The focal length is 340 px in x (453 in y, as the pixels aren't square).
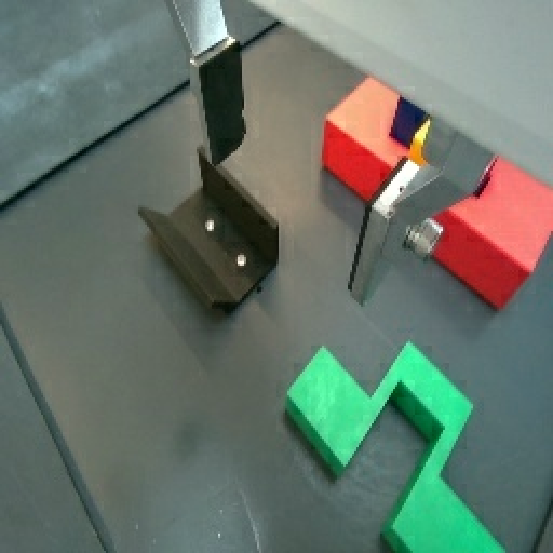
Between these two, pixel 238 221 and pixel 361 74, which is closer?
pixel 238 221

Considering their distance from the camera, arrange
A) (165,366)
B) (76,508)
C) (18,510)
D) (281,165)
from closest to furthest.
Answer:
(18,510), (76,508), (165,366), (281,165)

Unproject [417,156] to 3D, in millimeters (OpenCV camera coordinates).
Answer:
(146, -89, 332)

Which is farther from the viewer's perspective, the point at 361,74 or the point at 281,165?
the point at 361,74

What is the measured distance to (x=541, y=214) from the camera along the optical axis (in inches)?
12.51

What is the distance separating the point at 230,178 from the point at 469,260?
24.6 centimetres

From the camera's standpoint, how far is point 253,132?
45.1 centimetres

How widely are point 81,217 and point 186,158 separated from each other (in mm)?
135

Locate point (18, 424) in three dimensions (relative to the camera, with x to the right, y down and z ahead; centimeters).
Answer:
(-20.3, 9.0, 26.9)

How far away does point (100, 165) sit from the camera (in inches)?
16.72

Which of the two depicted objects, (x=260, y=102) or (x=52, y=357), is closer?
(x=52, y=357)

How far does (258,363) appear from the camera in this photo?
0.31 metres

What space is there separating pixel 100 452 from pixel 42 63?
13.99 inches

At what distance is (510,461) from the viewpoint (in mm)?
275

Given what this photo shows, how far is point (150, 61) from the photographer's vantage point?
46.4cm

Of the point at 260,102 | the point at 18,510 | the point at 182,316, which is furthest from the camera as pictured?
the point at 260,102

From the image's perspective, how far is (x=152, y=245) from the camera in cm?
37.0

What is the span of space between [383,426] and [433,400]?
4.5cm

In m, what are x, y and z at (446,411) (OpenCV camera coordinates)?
(0.138, 0.080, 0.263)

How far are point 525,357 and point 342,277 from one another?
17.9 cm

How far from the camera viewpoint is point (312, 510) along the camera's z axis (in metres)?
0.26

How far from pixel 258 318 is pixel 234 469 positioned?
0.11 metres

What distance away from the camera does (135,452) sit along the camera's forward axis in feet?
0.91
